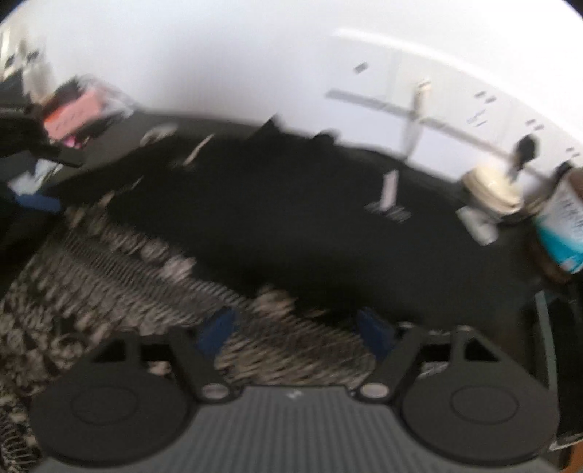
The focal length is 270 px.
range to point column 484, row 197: 26 cm
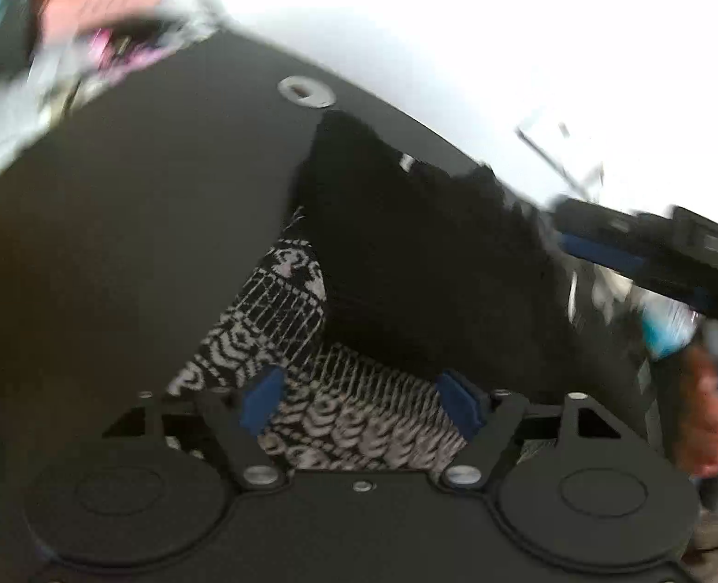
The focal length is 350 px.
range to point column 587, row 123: 32 cm
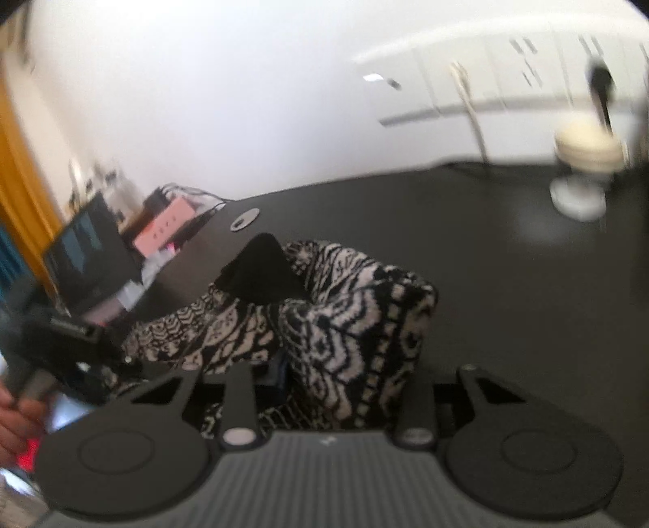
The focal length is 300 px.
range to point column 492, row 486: 4 cm
